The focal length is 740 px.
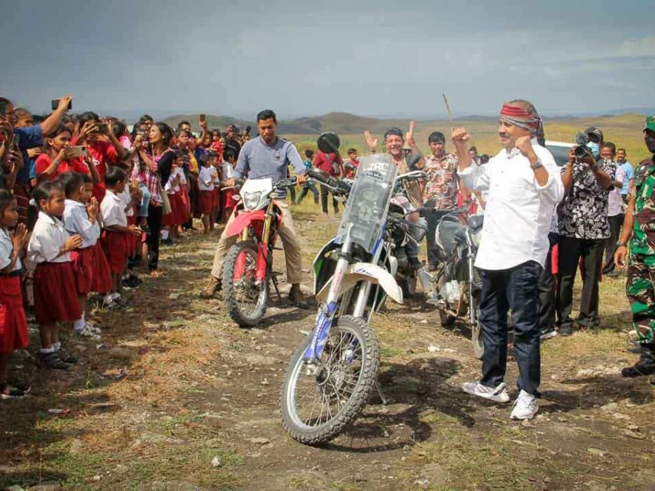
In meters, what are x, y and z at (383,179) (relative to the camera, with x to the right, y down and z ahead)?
(0.41, -0.48, 5.42)

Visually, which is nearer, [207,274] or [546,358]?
[546,358]

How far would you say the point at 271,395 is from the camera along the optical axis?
589cm

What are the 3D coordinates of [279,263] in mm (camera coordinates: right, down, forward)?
(-749, 282, 11511)

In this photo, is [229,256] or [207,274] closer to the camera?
[229,256]

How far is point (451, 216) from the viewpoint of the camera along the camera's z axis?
8198 millimetres

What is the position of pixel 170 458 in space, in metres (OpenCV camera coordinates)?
(-0.96, 1.30, 4.54)

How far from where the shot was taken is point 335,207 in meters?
21.6

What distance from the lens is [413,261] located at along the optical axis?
7801 mm

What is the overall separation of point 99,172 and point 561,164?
231 inches

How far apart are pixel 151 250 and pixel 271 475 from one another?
20.7ft

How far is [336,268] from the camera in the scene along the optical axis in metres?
5.23

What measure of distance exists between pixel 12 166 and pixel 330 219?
1309 cm

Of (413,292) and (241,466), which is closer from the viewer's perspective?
(241,466)

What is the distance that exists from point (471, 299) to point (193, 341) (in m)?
2.69

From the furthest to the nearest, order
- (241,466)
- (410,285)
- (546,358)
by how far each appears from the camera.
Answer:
(410,285)
(546,358)
(241,466)

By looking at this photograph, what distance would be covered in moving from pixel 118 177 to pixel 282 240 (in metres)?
1.96

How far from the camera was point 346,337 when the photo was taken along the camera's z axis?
500cm

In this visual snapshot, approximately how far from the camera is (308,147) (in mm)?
33597

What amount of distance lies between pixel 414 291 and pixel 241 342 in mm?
3251

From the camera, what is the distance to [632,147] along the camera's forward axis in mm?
37658

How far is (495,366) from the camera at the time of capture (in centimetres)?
581

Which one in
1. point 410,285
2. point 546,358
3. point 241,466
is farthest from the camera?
point 410,285
